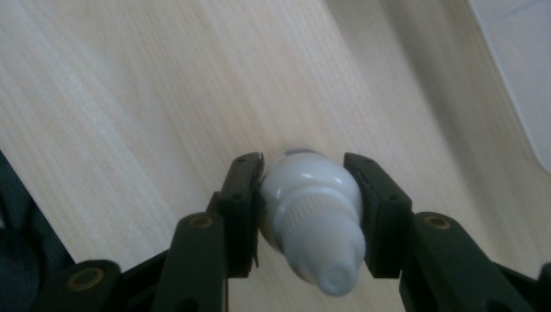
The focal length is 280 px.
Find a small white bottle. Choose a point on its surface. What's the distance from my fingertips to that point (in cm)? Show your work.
Where the fingertips would meet: at (297, 172), depth ≈ 11.2 cm
Small white bottle: at (311, 217), depth ≈ 6.8 cm
Ahead = object depth - fingertip depth = 6.8 - 11.2 = -4.4 cm
Right of the fingertips ≈ 0.0 cm
Down from the fingertips ≈ 0.8 cm
Distance = sqrt(ahead^2 + right^2 + down^2) = sqrt((-4.4)^2 + 0.0^2 + 0.8^2) = 4.5 cm
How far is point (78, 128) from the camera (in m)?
0.123
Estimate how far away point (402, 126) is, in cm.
13.1
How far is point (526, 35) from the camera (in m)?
0.128
